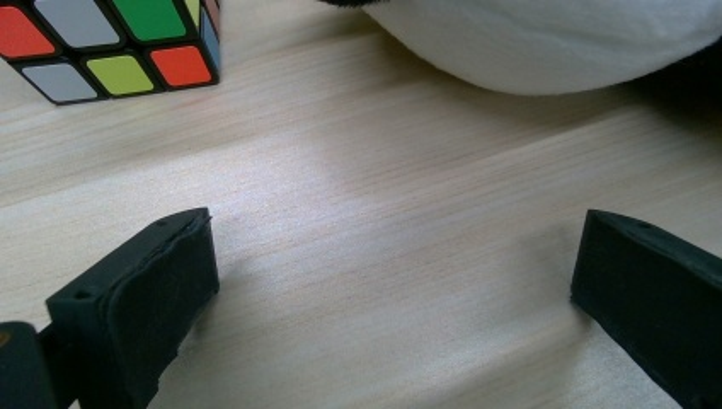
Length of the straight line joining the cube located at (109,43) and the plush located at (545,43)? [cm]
It comes to 11.4 centimeters.
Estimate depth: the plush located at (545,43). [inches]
2.9 inches from the camera.
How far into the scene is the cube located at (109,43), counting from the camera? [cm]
Its depth is about 10.5 centimeters.
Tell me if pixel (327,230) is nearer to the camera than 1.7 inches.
No.
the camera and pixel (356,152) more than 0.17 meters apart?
No.
